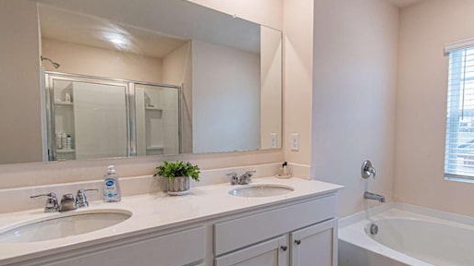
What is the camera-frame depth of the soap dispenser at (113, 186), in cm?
131.5
